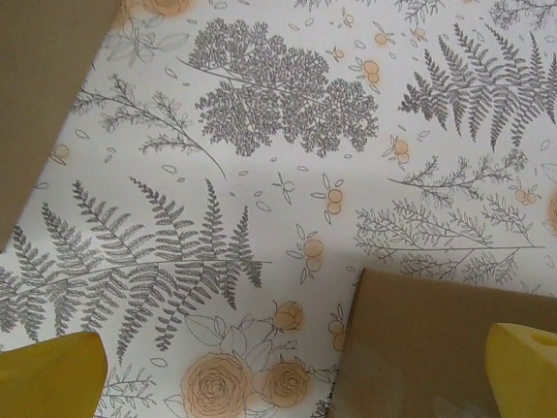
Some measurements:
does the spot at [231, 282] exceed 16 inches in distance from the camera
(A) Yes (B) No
(B)
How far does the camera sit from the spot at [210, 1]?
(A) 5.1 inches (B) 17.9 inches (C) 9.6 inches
(C)
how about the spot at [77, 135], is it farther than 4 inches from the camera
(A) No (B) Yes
(B)
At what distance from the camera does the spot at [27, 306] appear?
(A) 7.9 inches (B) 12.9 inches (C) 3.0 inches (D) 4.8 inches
(A)
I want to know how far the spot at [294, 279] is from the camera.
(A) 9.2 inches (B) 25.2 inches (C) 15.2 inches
(A)
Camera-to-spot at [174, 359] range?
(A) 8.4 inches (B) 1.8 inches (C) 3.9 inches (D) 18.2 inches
(A)
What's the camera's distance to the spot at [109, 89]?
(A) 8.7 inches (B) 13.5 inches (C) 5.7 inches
(A)
